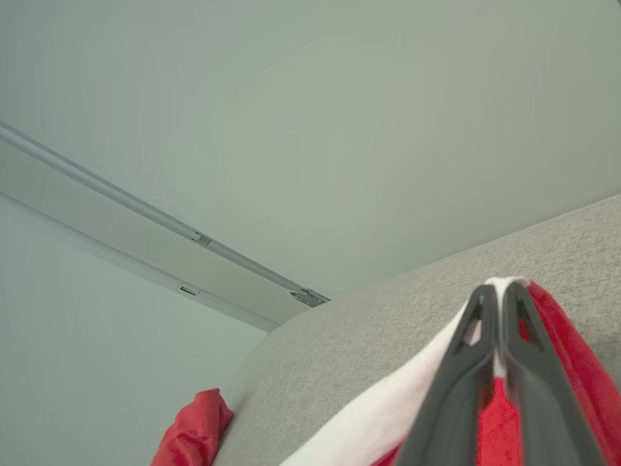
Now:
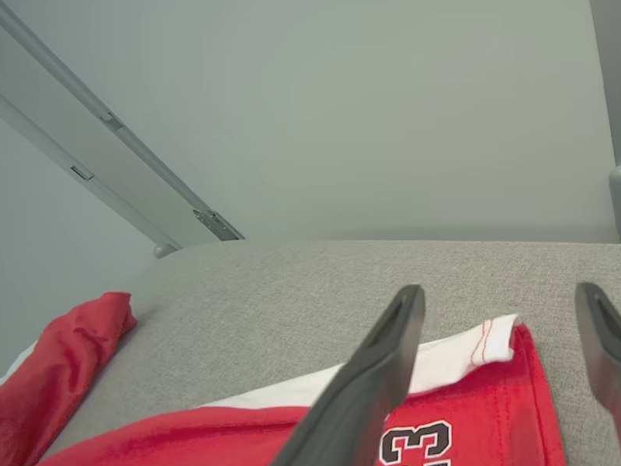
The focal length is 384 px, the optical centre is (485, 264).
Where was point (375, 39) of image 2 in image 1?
[369, 70]
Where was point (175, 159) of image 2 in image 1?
[260, 253]
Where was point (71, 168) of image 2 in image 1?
[182, 288]
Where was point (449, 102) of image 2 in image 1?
[462, 100]
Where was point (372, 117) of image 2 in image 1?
[398, 148]
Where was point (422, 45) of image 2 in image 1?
[413, 53]
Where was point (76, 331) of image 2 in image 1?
[179, 436]
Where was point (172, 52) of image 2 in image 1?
[219, 160]
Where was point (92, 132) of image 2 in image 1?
[190, 253]
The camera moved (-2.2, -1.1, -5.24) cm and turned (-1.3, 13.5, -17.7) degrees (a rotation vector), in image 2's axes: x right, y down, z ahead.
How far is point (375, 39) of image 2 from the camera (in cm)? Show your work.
Match in image 1: (369, 70)
Lens distortion: small
With the camera's turn undone = (369, 70) rotated by (1.3, -13.5, 17.7) degrees = (336, -2)
Disparity in y = -2 - 39 = -41 px
Pixels from centre = -2 - 264 = -266 px
Depth = (focal length × move down - pixels from centre × move ahead) / disparity = (384 × (-1.1) - (-266) × (-5.24)) / (-41) = (-422.4 - 1393.84) / (-41) = -1816.24 / (-41) = 44.3 cm
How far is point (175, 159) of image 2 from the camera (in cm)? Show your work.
Match in image 1: (260, 253)
Lens distortion: too large to triangulate
Depth by eye ≈ 79.6 cm
